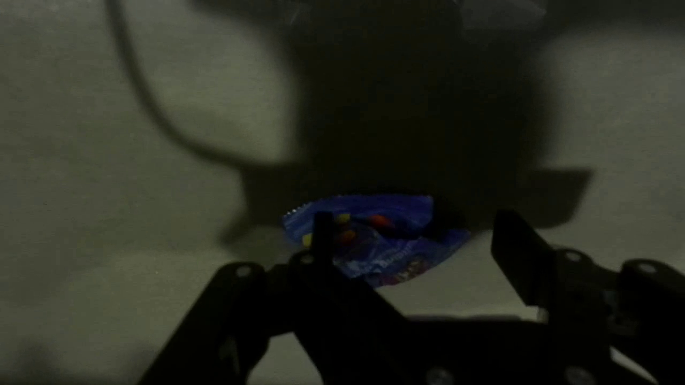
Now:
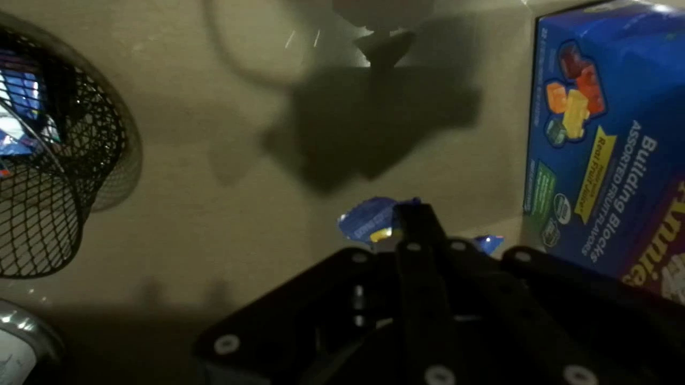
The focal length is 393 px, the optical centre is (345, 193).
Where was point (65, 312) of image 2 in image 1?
out of view
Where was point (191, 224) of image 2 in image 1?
[82, 261]
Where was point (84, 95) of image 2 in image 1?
out of view
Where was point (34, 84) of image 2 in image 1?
out of view
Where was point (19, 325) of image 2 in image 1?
out of view
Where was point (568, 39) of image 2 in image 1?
out of view
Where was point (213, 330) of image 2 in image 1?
on the gripper
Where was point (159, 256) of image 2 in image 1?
[36, 308]
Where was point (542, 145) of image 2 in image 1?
out of view
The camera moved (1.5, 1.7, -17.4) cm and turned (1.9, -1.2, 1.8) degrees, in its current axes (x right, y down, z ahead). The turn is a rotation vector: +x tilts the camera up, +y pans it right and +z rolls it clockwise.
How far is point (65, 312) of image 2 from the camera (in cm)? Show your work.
Match in image 1: out of view, so can't triangulate
Depth ≈ 48.0 cm
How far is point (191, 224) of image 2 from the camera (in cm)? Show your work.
Match in image 1: (82, 261)
Lens distortion: small
Without the rotation = (82, 261) rotated by (-1.9, 1.2, -1.8) degrees = (95, 282)
Parallax in x = 95 − 191 = -96 px
Pixels from centre = 95 − 345 = -250 px
Depth = (focal length × move right − pixels from centre × move ahead) / parallax = (393 × 1.5 − (-250) × (-17.4)) / (-96) = (589.5 − 4350) / (-96) = -3760.5 / (-96) = 39.2 cm
